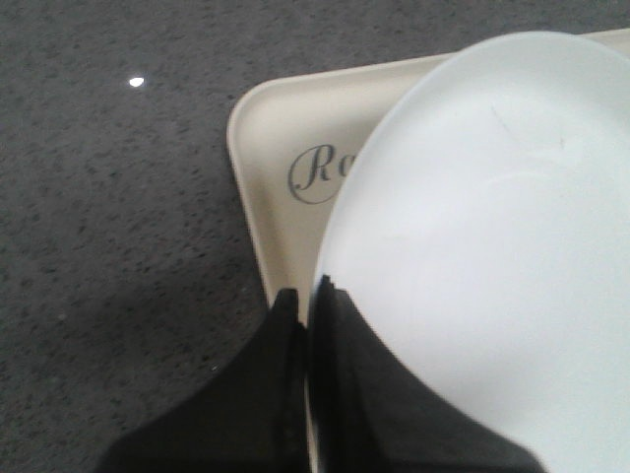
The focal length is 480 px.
lens-to-pixel (325, 236) distance	13.8cm
viewer distance to pixel (76, 69)	25.2cm
3D distance between pixel (216, 197) and pixel (197, 153)	2.6cm
pixel (158, 49) camera range	26.6cm
pixel (216, 197) observed depth	24.9cm
